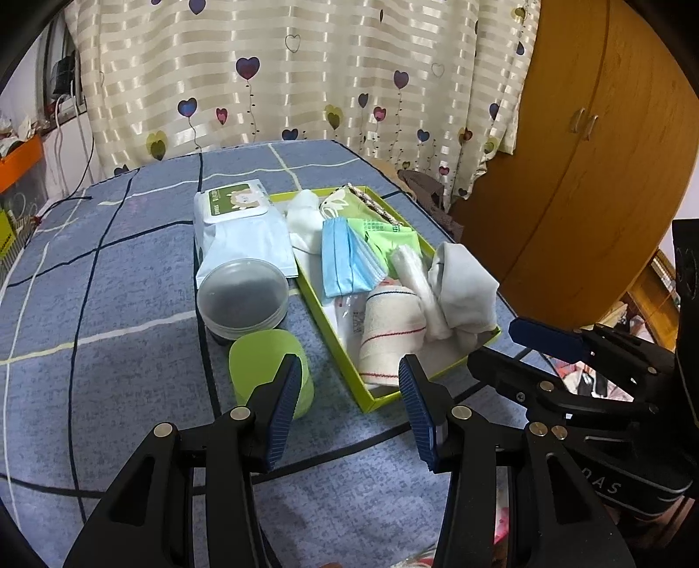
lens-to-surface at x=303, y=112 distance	594 mm
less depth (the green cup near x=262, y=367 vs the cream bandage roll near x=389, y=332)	the green cup
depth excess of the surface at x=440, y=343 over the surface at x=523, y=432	181 mm
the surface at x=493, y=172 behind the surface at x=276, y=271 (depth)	655 mm
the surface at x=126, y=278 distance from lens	239 mm
